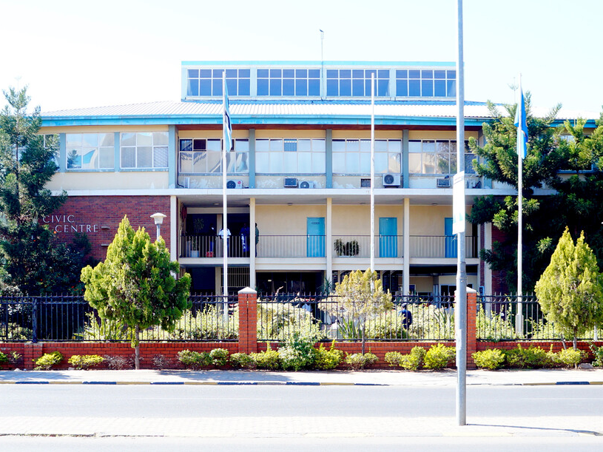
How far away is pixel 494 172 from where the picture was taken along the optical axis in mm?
24789

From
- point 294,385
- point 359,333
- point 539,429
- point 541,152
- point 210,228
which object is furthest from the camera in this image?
point 210,228

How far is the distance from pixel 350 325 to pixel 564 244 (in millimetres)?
5780

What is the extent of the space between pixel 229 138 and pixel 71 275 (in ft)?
25.9

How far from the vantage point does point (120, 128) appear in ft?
89.9

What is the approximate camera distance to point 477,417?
1029 centimetres

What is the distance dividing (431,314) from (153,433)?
10.4 metres

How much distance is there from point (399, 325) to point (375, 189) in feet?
35.5

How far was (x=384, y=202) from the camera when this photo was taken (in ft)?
97.4

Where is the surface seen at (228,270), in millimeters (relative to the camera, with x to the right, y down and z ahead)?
(-3462, 2102, 31637)

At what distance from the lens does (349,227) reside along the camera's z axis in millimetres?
30743

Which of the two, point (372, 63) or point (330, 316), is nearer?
point (330, 316)

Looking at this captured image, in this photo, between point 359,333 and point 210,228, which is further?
point 210,228

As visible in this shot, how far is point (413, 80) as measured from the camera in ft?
109

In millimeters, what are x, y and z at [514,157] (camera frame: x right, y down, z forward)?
(7792, -2490, 24100)

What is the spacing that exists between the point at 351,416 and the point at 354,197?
18198 mm

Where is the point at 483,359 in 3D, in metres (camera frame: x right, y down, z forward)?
(4.53, 3.31, 16.42)

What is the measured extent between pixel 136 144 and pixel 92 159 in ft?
6.09

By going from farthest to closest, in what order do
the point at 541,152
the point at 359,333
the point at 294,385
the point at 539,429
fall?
1. the point at 541,152
2. the point at 359,333
3. the point at 294,385
4. the point at 539,429

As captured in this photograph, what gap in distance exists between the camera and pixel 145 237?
16564 millimetres

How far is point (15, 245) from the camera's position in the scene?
23.6 m

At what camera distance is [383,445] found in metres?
8.43

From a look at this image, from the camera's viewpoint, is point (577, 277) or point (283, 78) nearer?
point (577, 277)
